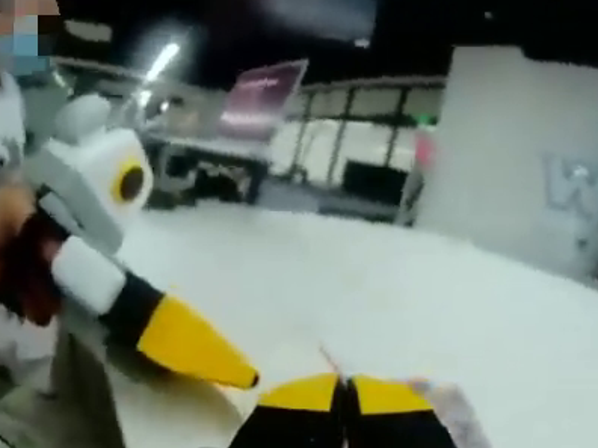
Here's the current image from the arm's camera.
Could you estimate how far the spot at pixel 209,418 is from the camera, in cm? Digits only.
13.1

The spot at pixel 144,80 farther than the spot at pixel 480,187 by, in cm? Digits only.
193.4

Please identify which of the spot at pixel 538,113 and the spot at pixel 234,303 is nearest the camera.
spot at pixel 234,303

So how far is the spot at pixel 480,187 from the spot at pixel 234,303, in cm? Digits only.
273.2

